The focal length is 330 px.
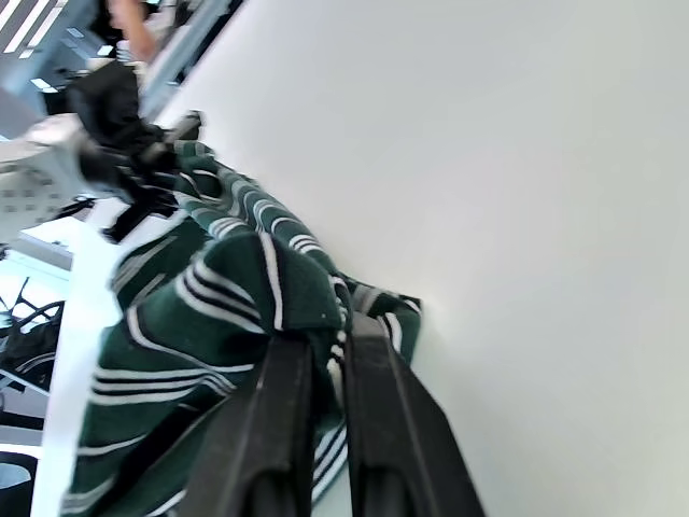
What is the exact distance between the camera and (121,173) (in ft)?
0.979

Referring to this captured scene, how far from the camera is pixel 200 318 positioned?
8.4 centimetres

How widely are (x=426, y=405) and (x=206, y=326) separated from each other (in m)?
0.057

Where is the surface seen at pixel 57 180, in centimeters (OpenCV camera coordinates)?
(-26.8, -9.4, 30.6)

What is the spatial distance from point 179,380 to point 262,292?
0.041 meters

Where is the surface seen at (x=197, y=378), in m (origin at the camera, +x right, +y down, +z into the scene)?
(-0.041, 0.028, 0.094)

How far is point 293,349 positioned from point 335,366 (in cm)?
1.1

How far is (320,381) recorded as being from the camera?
0.243 feet

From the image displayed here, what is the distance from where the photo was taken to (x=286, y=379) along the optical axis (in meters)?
0.065

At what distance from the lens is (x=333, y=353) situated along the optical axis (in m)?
0.076

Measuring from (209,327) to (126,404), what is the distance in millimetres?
39

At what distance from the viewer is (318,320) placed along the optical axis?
0.245ft

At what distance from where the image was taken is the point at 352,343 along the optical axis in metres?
0.073

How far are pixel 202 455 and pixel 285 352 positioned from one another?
0.023 m

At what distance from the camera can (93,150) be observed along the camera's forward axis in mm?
299

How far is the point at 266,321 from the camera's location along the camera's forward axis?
7.9 cm

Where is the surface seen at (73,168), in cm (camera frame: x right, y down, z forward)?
(-25.3, -10.5, 30.7)

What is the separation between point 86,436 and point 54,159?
311 millimetres
